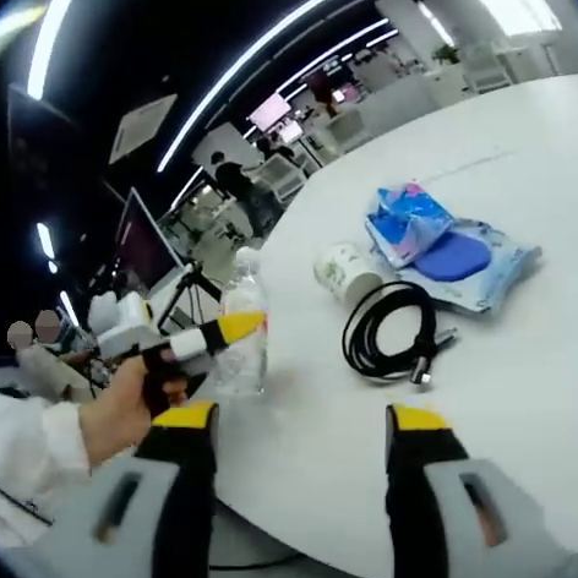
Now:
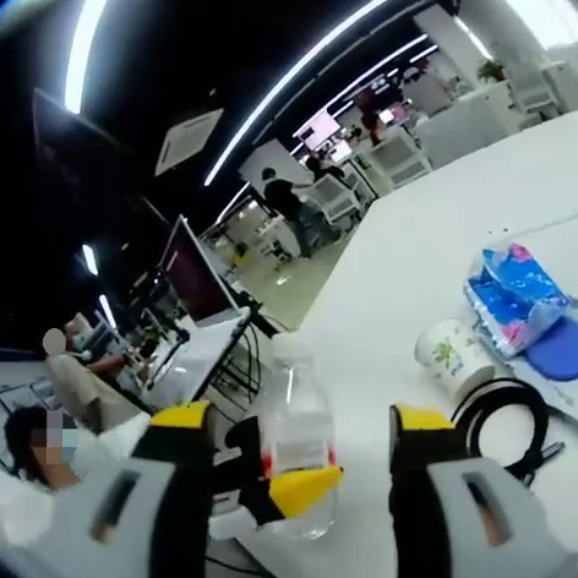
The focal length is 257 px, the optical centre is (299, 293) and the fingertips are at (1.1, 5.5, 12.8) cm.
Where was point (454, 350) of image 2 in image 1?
[339, 266]
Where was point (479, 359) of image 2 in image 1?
[359, 268]
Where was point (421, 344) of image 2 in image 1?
[319, 269]
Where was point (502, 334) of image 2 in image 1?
[393, 251]
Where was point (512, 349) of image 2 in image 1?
[401, 261]
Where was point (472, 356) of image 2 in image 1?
[353, 268]
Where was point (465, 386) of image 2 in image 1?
[352, 293]
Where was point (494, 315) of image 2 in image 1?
[386, 238]
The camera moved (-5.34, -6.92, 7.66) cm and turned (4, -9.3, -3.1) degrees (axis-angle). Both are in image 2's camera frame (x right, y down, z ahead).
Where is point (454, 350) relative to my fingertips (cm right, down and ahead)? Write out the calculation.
Same point in image 1: (339, 266)
Lens distortion: too large to triangulate
Depth by eye ≈ 22.1 cm
Right of the camera ≈ 15.7 cm
Down from the camera ≈ 5.8 cm
From the fingertips = (right, down, depth) - fingertips = (15.7, 5.8, 22.1) - (1.1, 5.5, 12.8) = (14.6, 0.3, 9.3) cm
If I closed now, would that point be between the fingertips? no
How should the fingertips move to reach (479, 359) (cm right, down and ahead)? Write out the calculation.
Same point in image 1: (359, 268)
Lens distortion: too large to triangulate
Depth by eye ≈ 19.8 cm
Right of the camera ≈ 17.4 cm
Down from the camera ≈ 6.4 cm
From the fingertips = (right, down, depth) - fingertips = (17.4, 6.4, 19.8) - (1.1, 5.5, 12.8) = (16.3, 0.9, 7.0) cm
If I closed now, would that point be between the fingertips? no
